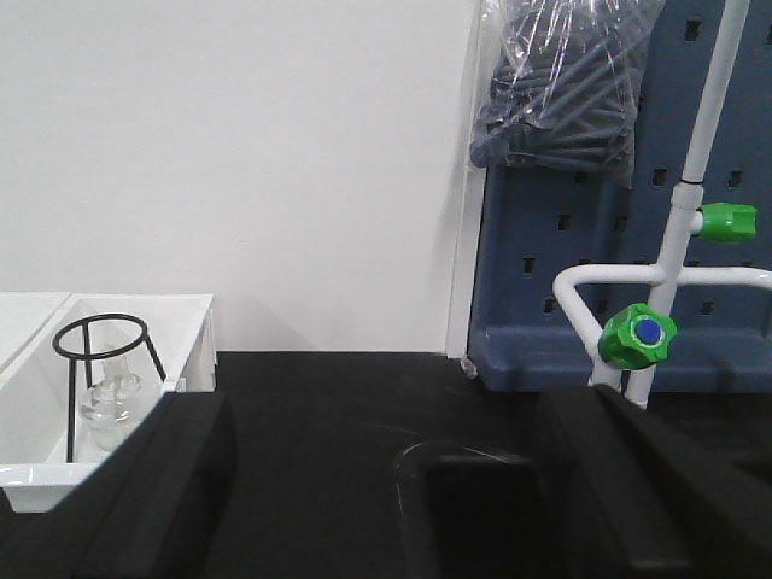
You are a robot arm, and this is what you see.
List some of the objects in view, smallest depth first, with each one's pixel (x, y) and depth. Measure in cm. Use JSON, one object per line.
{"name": "green valve knob", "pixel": [636, 337], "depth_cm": 40.6}
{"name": "white metal box", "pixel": [35, 474], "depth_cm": 48.7}
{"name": "white pipe", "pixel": [579, 315], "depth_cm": 51.1}
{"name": "black ring stand", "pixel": [87, 357], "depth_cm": 52.3}
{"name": "white pipe", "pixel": [688, 196], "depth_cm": 56.0}
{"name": "green valve knob", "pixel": [723, 222], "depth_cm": 56.1}
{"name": "white pipe", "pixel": [696, 224], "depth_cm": 56.8}
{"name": "clear glass bottle", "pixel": [112, 408], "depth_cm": 58.1}
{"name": "clear plastic bag", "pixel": [566, 75], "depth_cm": 59.0}
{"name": "white pipe", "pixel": [729, 275], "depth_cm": 59.3}
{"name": "blue perforated metal panel", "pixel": [538, 223], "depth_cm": 70.7}

